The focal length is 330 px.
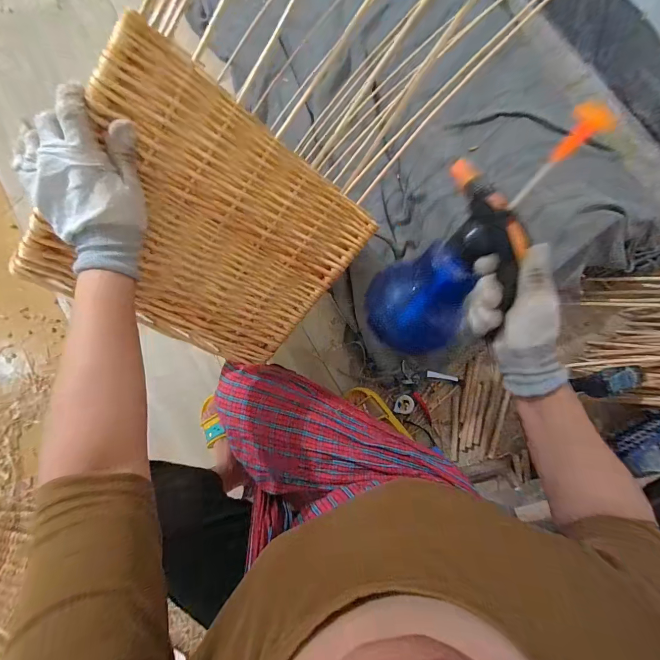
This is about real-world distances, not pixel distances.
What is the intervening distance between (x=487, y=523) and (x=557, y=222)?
2.359 feet

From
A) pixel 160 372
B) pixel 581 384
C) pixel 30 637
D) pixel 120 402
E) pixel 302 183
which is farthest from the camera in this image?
pixel 160 372

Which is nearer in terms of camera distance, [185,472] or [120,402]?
[120,402]

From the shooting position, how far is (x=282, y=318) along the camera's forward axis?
52.9 cm

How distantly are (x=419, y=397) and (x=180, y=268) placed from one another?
69.5 cm

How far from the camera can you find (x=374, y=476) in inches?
19.81

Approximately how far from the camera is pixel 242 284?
0.486m

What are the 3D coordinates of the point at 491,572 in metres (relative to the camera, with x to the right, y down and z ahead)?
(0.133, 0.200, 0.274)

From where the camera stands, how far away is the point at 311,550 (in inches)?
11.77

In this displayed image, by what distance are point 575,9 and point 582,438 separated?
49.12 inches

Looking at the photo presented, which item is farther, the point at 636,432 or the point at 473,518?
the point at 636,432

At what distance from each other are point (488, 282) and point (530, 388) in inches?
4.77

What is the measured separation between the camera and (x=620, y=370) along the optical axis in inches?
27.25

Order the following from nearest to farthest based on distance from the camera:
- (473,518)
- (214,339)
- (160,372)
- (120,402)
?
(473,518)
(120,402)
(214,339)
(160,372)

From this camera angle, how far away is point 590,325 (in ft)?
2.877

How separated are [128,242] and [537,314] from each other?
17.15 inches

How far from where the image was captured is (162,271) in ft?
1.452

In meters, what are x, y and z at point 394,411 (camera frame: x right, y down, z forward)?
(0.176, 0.222, 0.900)

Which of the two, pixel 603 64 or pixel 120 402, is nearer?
pixel 120 402

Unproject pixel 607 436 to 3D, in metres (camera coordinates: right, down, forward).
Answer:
(0.679, 0.261, 0.814)

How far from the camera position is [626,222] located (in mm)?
713

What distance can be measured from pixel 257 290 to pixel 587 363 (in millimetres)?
899

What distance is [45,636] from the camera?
22.3cm
